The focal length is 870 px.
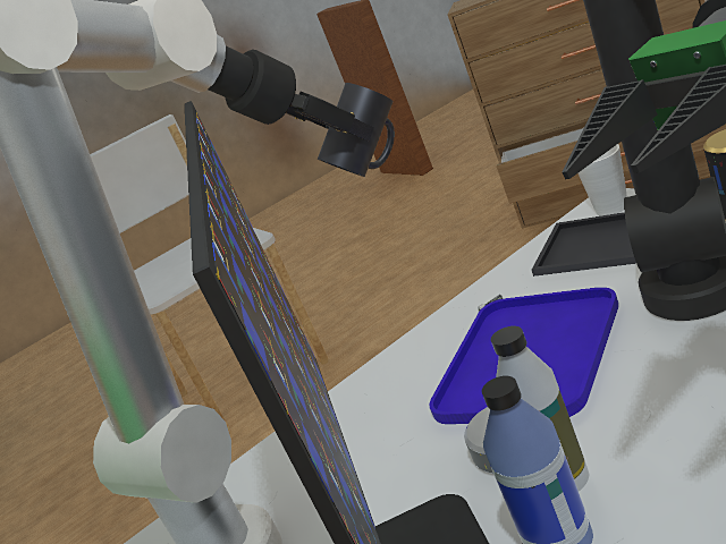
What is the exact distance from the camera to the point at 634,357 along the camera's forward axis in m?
0.98

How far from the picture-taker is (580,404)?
93.0 cm

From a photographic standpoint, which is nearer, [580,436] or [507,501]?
[507,501]

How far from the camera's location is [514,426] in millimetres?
710

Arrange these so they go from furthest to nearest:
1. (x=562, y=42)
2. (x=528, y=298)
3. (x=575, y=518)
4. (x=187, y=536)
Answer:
(x=562, y=42) → (x=528, y=298) → (x=187, y=536) → (x=575, y=518)

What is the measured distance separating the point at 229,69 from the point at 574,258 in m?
0.55

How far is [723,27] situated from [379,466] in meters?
0.60

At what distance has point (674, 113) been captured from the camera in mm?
542

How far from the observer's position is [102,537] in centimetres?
236.3

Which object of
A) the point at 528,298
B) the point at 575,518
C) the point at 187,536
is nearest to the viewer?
the point at 575,518

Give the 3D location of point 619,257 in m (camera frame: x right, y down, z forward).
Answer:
(0.346, -0.019, 1.169)

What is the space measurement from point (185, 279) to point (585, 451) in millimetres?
1828

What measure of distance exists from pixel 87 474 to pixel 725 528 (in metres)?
2.34

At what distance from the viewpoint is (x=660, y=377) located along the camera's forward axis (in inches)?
36.54

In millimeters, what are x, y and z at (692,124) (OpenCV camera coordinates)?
(201, -90, 529)

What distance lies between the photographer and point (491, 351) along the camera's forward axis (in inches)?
43.27

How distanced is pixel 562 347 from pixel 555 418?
265mm

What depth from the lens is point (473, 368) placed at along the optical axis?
42.53 inches

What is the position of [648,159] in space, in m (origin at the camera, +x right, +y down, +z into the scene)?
(0.171, -0.068, 0.522)

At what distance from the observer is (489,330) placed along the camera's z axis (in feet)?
3.77

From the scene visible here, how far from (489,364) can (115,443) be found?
464 millimetres

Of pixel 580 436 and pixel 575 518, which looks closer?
pixel 575 518
